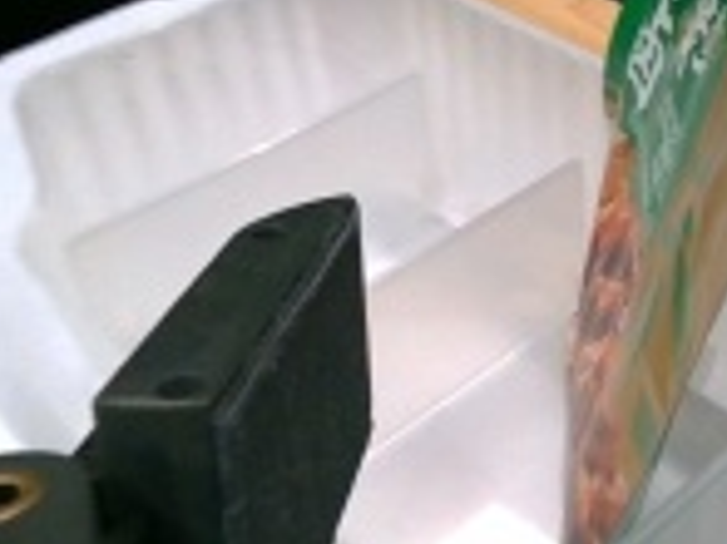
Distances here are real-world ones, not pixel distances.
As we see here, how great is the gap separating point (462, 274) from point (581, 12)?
26.6 centimetres

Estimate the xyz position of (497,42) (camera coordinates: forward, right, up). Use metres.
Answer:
(0.325, 0.041, 0.070)

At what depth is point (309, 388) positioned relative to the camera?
0.08m

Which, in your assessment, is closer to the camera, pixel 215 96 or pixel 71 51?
pixel 215 96

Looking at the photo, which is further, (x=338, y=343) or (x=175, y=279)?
(x=175, y=279)

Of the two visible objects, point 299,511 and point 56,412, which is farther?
point 56,412

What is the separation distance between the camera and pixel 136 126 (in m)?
0.35

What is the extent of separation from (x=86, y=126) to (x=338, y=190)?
0.08 meters

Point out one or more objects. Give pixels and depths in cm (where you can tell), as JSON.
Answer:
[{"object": "divided tray", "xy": [160, 96], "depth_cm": 34.8}, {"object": "pouch", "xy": [709, 71]}]

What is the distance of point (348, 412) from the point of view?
94 mm

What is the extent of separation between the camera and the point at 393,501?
12.05 inches

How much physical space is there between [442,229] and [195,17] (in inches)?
4.33

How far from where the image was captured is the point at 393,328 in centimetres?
29.2

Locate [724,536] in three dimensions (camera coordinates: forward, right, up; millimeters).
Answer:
(213, 73, -54)

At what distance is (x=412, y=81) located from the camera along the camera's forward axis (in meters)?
0.35

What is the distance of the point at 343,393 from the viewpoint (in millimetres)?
93

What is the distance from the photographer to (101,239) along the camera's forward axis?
0.32 meters
